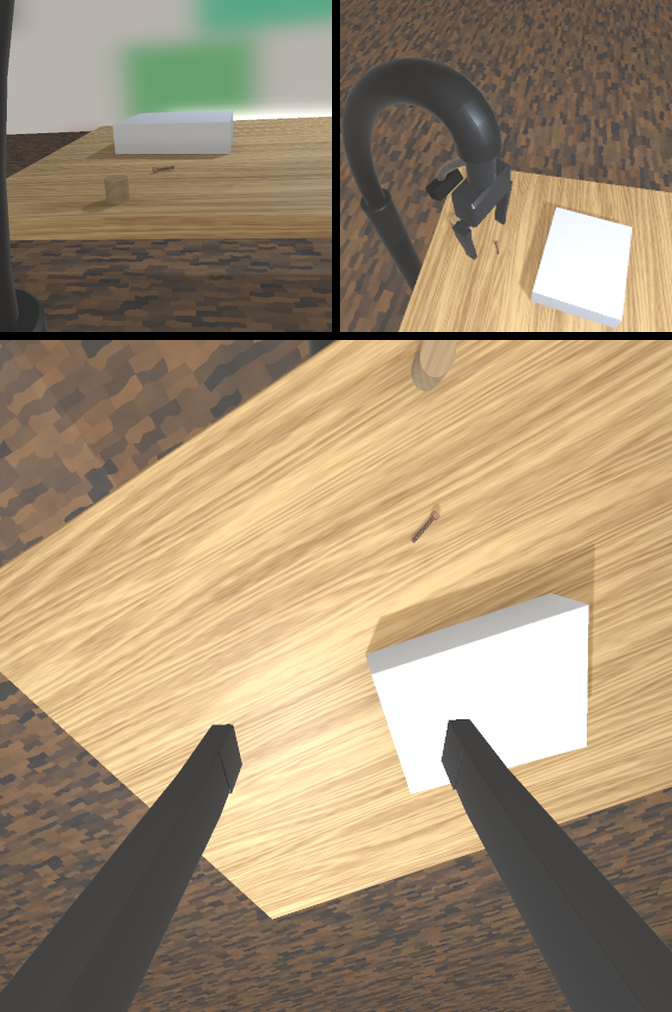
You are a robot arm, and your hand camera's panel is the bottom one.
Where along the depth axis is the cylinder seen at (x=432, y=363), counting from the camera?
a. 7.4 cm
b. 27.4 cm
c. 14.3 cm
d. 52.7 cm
b

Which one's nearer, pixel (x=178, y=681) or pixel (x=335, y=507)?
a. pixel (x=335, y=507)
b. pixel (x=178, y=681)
a

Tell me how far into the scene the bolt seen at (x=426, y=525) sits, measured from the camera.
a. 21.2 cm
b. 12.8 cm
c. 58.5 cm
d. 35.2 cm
d

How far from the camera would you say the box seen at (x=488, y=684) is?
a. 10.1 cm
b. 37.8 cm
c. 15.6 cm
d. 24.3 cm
b

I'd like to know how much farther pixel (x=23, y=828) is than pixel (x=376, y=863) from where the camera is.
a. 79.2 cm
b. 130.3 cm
a

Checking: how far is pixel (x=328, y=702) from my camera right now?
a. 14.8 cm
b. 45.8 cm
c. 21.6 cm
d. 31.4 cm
b

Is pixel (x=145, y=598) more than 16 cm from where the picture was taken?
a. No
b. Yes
b

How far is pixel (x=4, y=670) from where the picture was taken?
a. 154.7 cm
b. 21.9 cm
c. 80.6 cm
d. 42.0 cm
d

